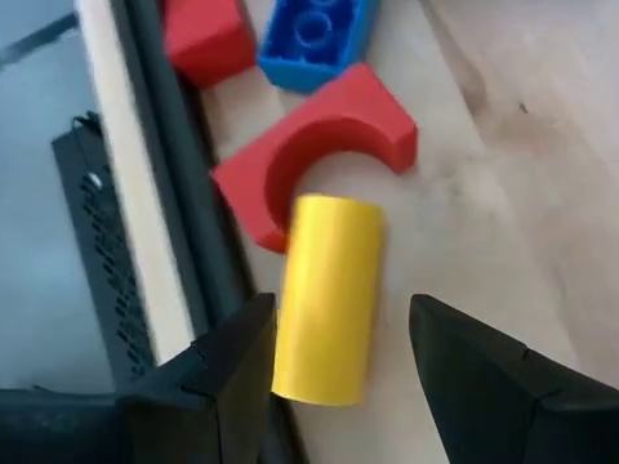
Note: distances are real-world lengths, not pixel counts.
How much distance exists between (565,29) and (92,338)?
1239 millimetres

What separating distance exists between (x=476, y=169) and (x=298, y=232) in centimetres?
6.8

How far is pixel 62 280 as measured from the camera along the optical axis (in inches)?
45.77

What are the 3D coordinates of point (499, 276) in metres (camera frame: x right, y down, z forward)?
(0.063, 0.015, 0.139)

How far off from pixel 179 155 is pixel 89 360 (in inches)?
45.77

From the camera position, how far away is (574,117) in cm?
14.2

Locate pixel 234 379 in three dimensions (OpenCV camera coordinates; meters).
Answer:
(-0.012, 0.023, 0.064)

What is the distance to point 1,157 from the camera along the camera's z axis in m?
1.269

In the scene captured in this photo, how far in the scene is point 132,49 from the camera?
0.165 m

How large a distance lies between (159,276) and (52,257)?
1.233m

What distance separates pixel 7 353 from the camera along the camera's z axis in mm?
1162

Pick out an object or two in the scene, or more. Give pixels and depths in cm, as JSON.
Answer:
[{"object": "yellow cylinder block", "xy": [329, 297], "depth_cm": 12.3}, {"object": "red arch block", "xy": [314, 154], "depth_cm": 15.0}]

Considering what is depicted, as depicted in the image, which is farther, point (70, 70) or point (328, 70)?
point (70, 70)

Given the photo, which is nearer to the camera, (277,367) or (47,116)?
(277,367)

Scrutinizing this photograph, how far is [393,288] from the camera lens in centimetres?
14.6

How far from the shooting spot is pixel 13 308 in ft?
3.873

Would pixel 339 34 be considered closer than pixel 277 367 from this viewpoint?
No

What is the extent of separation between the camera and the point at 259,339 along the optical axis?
0.080 meters
